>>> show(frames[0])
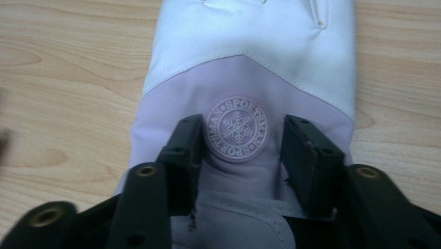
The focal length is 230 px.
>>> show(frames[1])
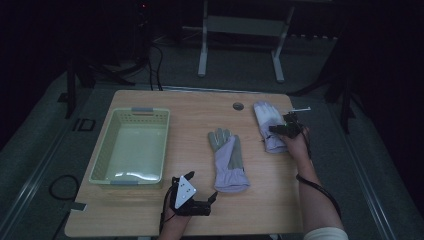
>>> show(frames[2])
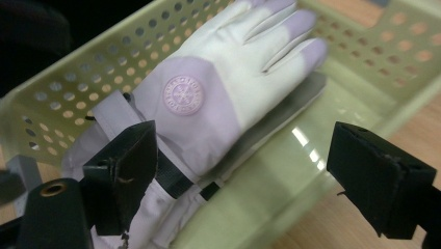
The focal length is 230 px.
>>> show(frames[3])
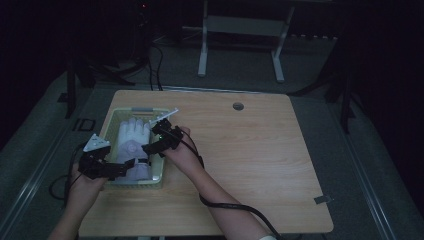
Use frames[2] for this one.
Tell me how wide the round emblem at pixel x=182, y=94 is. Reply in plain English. The round emblem at pixel x=182, y=94 measures 2.9 centimeters across.
